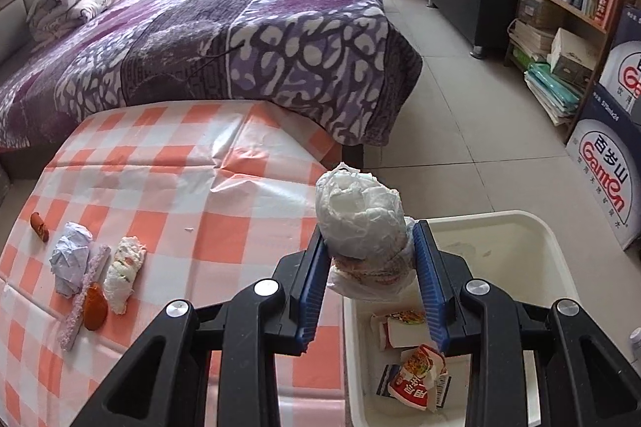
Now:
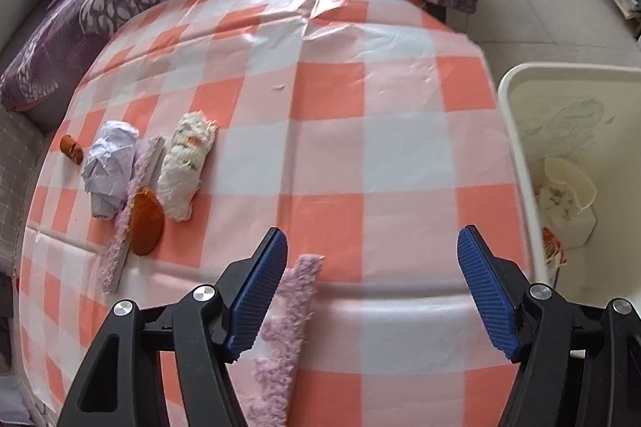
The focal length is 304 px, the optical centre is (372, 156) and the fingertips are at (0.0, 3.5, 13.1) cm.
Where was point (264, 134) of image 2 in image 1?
[176, 265]
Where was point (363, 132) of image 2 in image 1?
[239, 276]
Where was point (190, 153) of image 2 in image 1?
[126, 270]
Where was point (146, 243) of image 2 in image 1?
[94, 322]
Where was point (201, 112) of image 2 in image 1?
[136, 237]
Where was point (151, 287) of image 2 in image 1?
[96, 354]
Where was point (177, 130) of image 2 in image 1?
[118, 249]
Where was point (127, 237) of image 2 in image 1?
[81, 315]
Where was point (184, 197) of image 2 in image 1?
[121, 298]
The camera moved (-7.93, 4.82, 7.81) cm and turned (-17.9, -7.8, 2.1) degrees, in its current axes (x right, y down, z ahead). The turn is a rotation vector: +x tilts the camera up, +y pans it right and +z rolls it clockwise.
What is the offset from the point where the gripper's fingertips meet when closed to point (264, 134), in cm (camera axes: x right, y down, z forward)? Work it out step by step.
In image 1: (176, 265)
Lens distortion: too large to triangulate
Depth ≈ 21.7 cm
Right of the camera ≈ -8.1 cm
Down from the camera ≈ -1.7 cm
From the fingertips = (right, down, depth) − fingertips = (-8.1, -1.7, 21.7) − (0.0, 3.5, 13.1) = (-8.1, -5.2, 8.6) cm
Is that point where the fingertips would close? no
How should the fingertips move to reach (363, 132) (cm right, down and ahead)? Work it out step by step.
In image 1: (239, 276)
Lens distortion: too large to triangulate
Depth ≈ 20.8 cm
Right of the camera = (x − centre x) × depth / focal length = (363 − 372) × 20.8 / 304 = -0.6 cm
Down from the camera = (y − centre y) × depth / focal length = (132 − 156) × 20.8 / 304 = -1.6 cm
From the fingertips = (right, down, depth) − fingertips = (-0.6, -1.6, 20.8) − (0.0, 3.5, 13.1) = (-0.6, -5.1, 7.7) cm
Is that point where the fingertips would close? no
